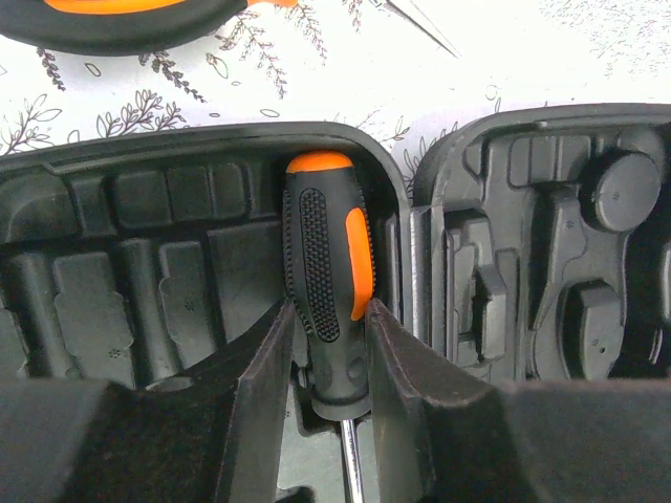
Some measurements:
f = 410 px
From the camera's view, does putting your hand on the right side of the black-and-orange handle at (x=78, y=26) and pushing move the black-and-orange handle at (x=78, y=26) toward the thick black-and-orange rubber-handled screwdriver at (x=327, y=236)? No.
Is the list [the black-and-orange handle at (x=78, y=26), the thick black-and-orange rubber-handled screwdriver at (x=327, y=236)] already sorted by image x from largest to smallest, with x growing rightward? No.
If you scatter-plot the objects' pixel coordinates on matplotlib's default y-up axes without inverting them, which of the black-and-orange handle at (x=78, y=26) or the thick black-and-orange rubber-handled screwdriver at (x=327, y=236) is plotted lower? The black-and-orange handle.
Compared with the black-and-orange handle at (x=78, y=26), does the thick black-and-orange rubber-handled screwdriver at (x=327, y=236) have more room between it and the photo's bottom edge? No.
